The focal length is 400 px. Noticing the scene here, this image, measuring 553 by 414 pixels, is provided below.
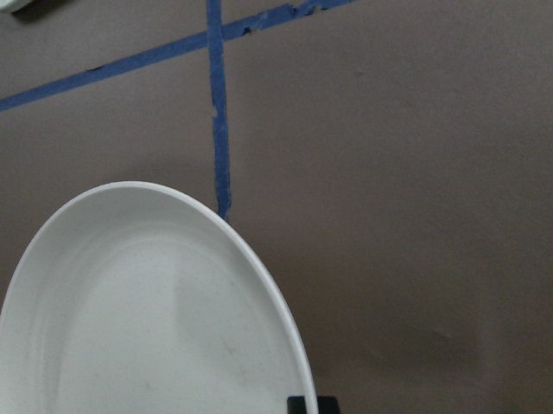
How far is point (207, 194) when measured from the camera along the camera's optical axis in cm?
22.8

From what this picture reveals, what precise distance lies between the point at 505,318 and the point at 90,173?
253 millimetres

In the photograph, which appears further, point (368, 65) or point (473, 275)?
point (368, 65)

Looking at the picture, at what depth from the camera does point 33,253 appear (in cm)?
22.1

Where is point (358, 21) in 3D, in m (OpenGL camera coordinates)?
(0.039, 0.090, -0.194)

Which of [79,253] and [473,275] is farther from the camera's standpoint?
[79,253]

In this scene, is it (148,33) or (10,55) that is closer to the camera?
(148,33)

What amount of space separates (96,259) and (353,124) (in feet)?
0.522

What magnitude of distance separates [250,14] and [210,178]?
0.094 metres

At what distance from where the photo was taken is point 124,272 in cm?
22.2

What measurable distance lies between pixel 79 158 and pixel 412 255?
0.736 ft

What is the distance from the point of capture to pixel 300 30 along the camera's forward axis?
208 millimetres

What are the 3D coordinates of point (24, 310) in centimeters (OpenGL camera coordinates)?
(-14.8, -6.2, -23.4)

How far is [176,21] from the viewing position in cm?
24.3

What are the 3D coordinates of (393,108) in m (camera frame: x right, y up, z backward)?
(0.054, 0.046, -0.186)

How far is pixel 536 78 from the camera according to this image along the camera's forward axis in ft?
0.534

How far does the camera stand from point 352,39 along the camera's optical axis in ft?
0.641

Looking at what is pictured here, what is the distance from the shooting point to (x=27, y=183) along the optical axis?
0.295 metres

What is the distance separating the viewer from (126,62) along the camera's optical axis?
0.848 ft

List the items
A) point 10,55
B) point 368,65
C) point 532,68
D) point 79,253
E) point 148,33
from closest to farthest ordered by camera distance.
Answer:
point 532,68 → point 368,65 → point 79,253 → point 148,33 → point 10,55

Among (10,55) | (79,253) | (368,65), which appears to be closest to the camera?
(368,65)

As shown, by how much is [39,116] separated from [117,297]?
16.0 cm

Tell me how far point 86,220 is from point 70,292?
5.2 centimetres
